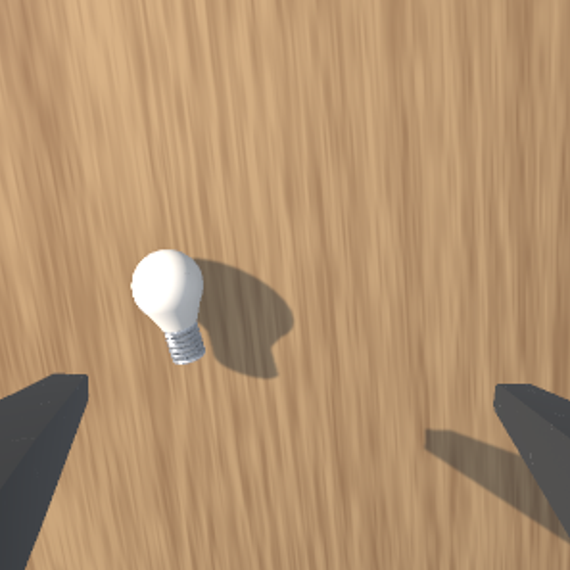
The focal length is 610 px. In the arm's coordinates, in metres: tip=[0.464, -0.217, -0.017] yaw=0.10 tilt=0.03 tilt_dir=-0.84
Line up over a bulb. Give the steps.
Bulb: at (171, 300)
Going straight down, the gripper lands at: (273, 296)
Offset right in the picture: about -0.033 m
Offset up in the picture: about 0.007 m
Picture right, in the arm's axes = (cos(yaw), sin(yaw)) = (cos(0.10), sin(0.10)) = (0.995, 0.100)
Picture up, in the arm's axes = (-sin(yaw), cos(yaw)) = (-0.100, 0.995)
Move = offset right * picture right + offset up * picture up = -0.033 * (0.995, 0.100) + 0.007 * (-0.100, 0.995) = (-0.034, 0.004) m
New position = tip + move = (0.464, -0.217) + (-0.034, 0.004) = (0.430, -0.213) m
Distance to move = sqrt((-0.034)^2 + 0.004^2) = 0.034 m
Lined up to begin with (within 0.02 m)? 0.034 >= 0.02, so no
